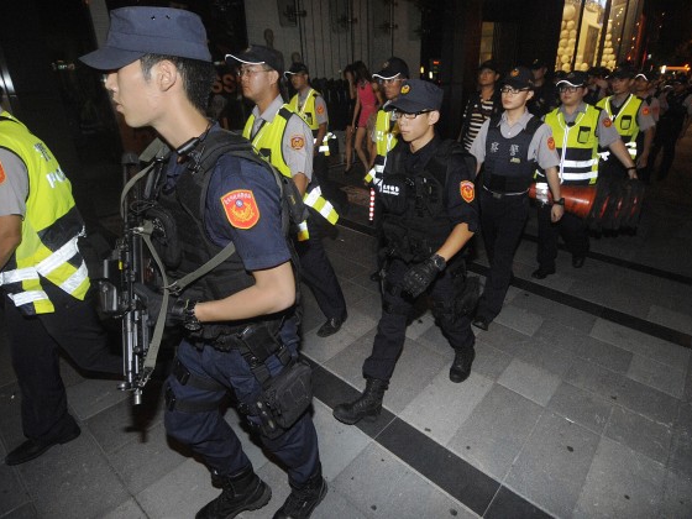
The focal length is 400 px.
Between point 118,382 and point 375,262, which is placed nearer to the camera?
point 118,382

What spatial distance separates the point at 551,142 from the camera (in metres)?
3.63

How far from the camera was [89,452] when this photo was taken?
2.74m

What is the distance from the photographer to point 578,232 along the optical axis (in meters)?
4.84

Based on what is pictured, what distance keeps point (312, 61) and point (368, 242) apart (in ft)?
20.9

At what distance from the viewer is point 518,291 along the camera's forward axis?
4665mm

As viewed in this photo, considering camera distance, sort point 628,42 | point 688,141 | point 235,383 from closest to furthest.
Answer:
point 235,383
point 688,141
point 628,42

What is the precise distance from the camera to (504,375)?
11.0 ft

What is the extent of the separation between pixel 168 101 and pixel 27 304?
1656 millimetres

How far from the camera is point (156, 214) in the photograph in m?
1.62

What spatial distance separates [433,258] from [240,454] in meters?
1.56

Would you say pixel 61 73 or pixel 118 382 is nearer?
pixel 118 382

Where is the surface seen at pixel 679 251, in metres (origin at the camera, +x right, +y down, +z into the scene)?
(4.62, -0.11, 5.54)

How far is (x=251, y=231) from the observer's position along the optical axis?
1.44m

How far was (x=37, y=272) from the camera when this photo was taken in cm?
234

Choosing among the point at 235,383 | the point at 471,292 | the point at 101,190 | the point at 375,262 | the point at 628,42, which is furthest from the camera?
the point at 628,42

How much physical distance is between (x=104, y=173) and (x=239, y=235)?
28.2 ft

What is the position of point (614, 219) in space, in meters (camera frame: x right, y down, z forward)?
(3.14, -0.47, 4.68)

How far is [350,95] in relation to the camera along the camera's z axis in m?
10.2

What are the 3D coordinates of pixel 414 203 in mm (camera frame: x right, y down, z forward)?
(466, -381, 2730)

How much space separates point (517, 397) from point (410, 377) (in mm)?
828

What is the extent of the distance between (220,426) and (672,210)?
842 centimetres

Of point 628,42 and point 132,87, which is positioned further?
point 628,42
